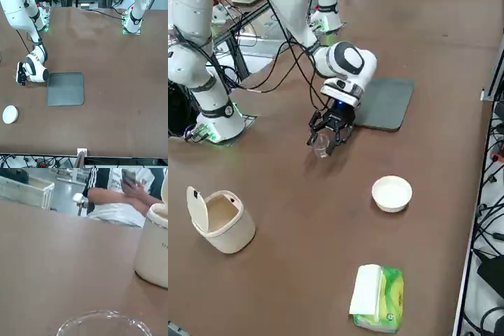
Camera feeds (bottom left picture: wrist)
point 58,205 behind the person at 124,186 (depth) (mm) ... 2037
closer to camera (point 45,329 vs point 36,299) ... point 45,329
point 27,299 distance to camera (mm) ... 355
depth reading for point 92,184 (mm) ... 1380
point-to-point distance point 28,226–the person at 124,186 (mm) ... 810
